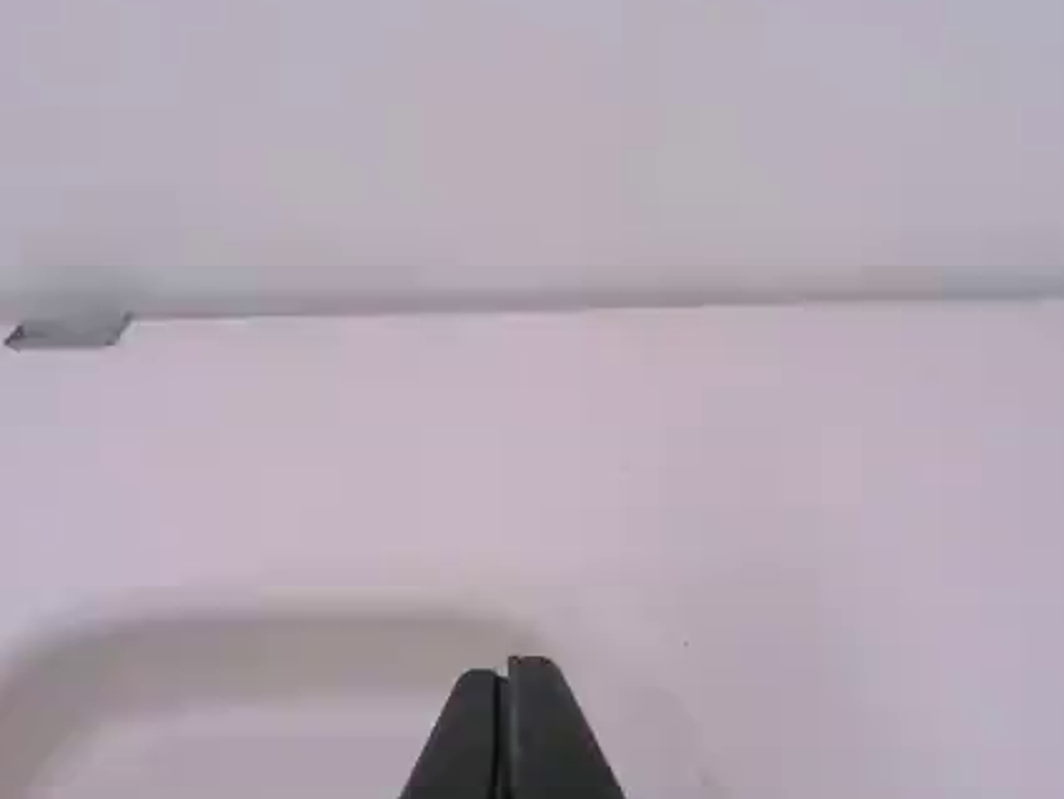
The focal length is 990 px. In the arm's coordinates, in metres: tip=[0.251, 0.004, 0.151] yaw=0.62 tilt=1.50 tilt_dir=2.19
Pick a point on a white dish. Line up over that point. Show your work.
White dish: pixel (274, 624)
Spot straight below the gripper: below the image
Error right in the image ≈ -0.082 m
Error up in the image ≈ 0.178 m
Image right, in the arm's axes = (cos(yaw), sin(yaw)) = (cos(0.62), sin(0.62)) = (0.814, 0.581)
Image up, in the arm's axes = (-sin(yaw), cos(yaw)) = (-0.581, 0.814)
Move = error right × image right + error up × image up = -0.082 × (0.814, 0.581) + 0.178 × (-0.581, 0.814) = (-0.170, 0.097) m
Target = tip + move = (0.251, 0.004) + (-0.170, 0.097) = (0.081, 0.101) m
Distance to move = √((-0.170)² + 0.097²) = 0.196 m
Lined up to begin with (within 0.02 m)? 0.196 ≥ 0.02, so no
